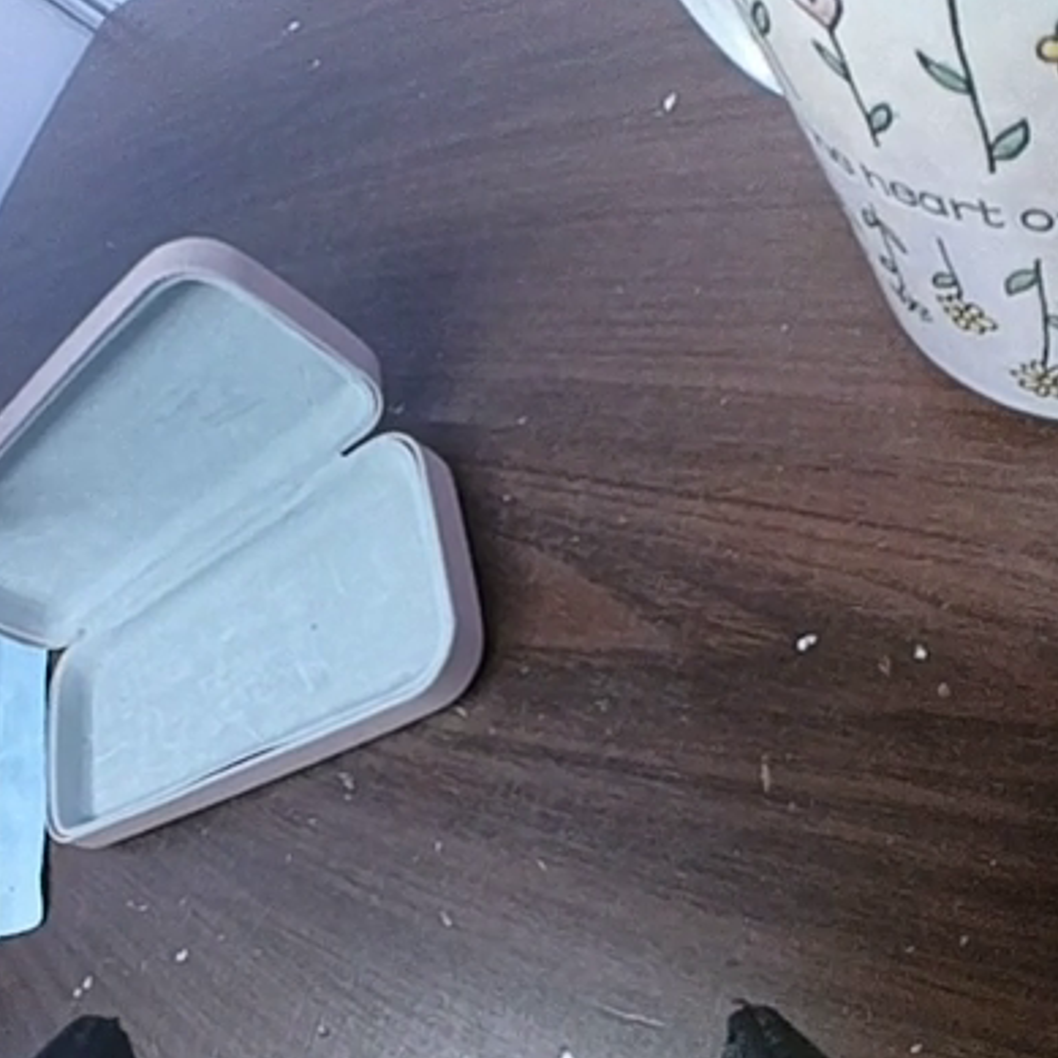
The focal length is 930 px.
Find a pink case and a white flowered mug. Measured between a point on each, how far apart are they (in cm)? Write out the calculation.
Pink case: pixel (186, 518), depth: about 25.8 cm
White flowered mug: pixel (1032, 104), depth: about 7.2 cm
Difference across the image: about 13.2 cm
Depth difference = 25.8 - 7.2 = 18.6 cm
Total distance = sqrt(difference across the image^2 + depth difference^2) = sqrt(13.2^2 + 18.6^2) = 22.8 cm
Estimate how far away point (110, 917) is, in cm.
26.1
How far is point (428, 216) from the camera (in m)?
0.268
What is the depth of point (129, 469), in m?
0.244
